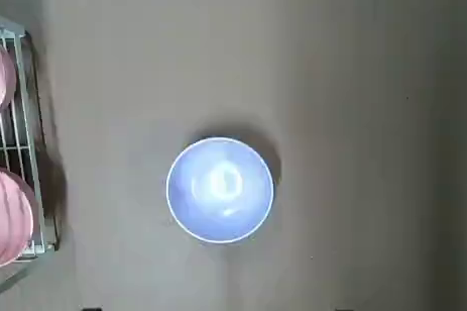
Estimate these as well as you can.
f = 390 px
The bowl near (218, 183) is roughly 5.5 in across.
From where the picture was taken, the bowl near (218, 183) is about 21.1 in away.
